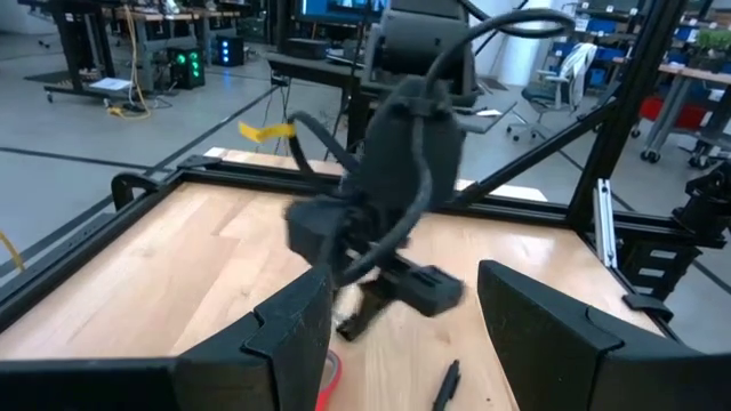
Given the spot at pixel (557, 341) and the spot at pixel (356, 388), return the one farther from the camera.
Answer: The spot at pixel (356, 388).
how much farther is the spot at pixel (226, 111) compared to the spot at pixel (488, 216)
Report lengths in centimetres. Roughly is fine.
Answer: 342 cm.
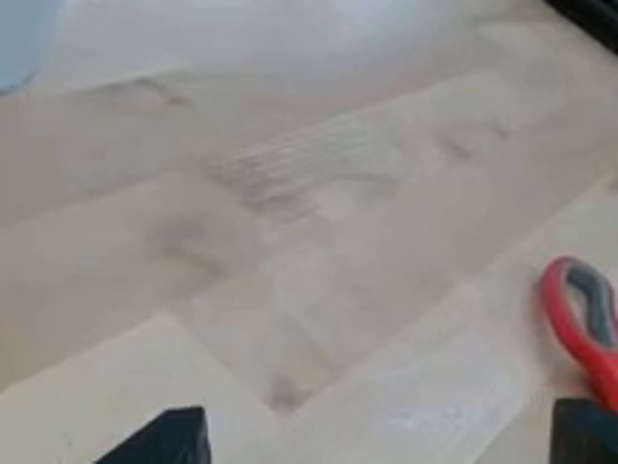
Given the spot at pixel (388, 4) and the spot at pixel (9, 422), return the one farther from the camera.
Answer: The spot at pixel (388, 4).
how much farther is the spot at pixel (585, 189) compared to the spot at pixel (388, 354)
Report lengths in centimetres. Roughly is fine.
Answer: 18 cm.
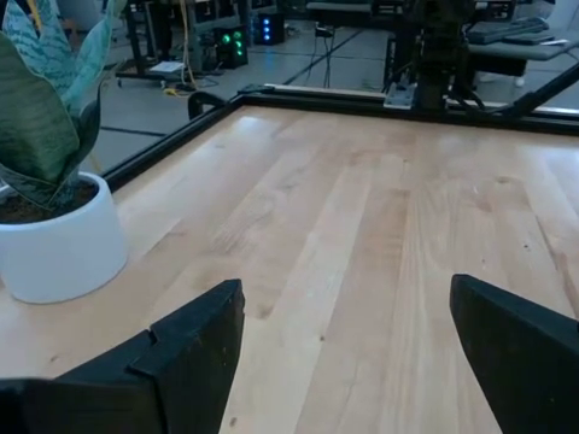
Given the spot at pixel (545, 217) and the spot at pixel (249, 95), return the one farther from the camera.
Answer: The spot at pixel (249, 95).
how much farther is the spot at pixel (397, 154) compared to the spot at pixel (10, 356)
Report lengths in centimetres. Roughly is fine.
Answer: 30 cm.
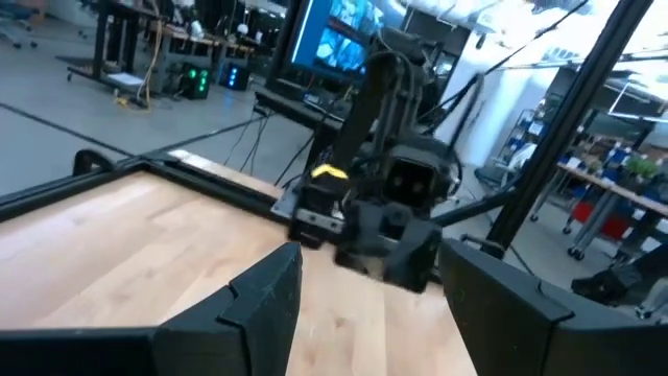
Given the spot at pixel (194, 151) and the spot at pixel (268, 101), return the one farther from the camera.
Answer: The spot at pixel (194, 151).
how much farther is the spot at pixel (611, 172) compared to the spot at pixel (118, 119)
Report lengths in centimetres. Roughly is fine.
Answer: 100 cm.
